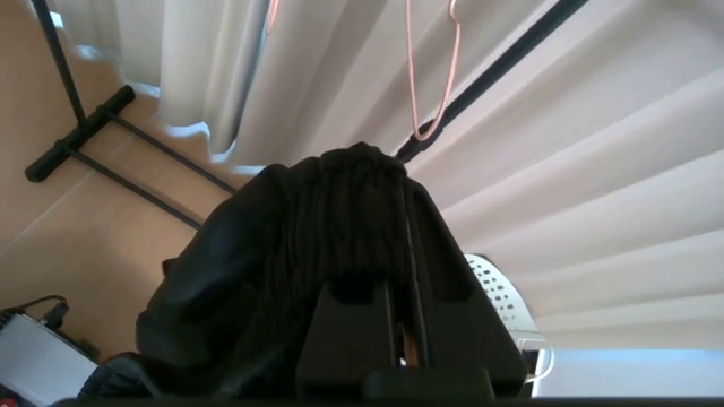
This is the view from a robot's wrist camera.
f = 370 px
For my depth test, please say which of the spot at pixel (122, 278) and the spot at pixel (58, 343) is the farther object.
A: the spot at pixel (58, 343)
B: the spot at pixel (122, 278)
Answer: B: the spot at pixel (122, 278)
Which of these two is further from the camera: the spot at pixel (330, 110), the spot at pixel (266, 137)?
A: the spot at pixel (266, 137)
B: the spot at pixel (330, 110)
Answer: A: the spot at pixel (266, 137)
What depth does the camera see the spot at pixel (229, 29) at?
A: 68.7 inches
B: 96.9 inches
C: 48.7 inches
D: 34.6 inches
Answer: D: 34.6 inches
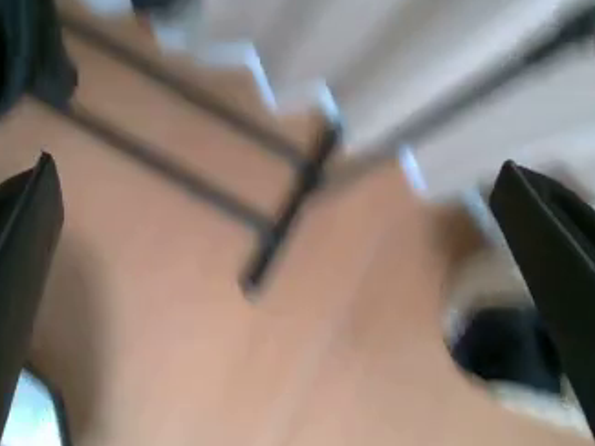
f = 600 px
What depth does the camera see the spot at pixel (304, 154) at?
A: 50.2 inches
B: 31.2 inches
Answer: A: 50.2 inches
